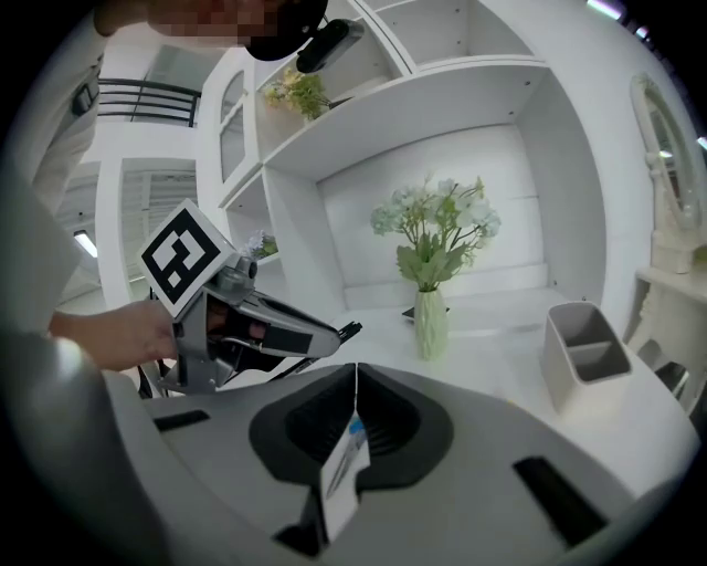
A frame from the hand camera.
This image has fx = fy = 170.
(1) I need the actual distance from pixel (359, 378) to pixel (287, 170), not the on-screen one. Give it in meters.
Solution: 0.572 meters
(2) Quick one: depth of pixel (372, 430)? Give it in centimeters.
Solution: 8.3 centimeters
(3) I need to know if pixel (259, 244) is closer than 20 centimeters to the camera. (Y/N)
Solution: N
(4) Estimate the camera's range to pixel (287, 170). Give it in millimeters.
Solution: 436 millimeters
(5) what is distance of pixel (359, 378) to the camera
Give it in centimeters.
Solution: 9.8 centimeters
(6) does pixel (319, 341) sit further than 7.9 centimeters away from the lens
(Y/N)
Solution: Y
